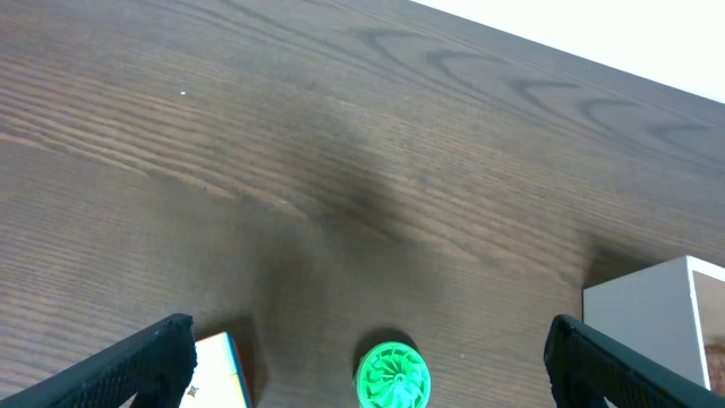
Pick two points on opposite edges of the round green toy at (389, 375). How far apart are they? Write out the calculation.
True span ≈ 5.1 cm
Opposite edges: (356, 375), (428, 375)
Apparent span = 428 - 356 = 72 px
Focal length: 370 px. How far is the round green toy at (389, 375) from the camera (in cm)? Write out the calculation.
Distance = focal length · true span / apparent span = 370 · 5.1 / 72 = 26.2 cm
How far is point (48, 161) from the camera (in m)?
0.294
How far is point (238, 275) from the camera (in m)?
0.285
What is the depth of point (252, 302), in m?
0.279
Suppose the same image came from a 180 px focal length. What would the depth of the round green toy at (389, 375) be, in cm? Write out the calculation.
Distance = focal length · true span / apparent span = 180 · 5.1 / 72 = 12.7 cm
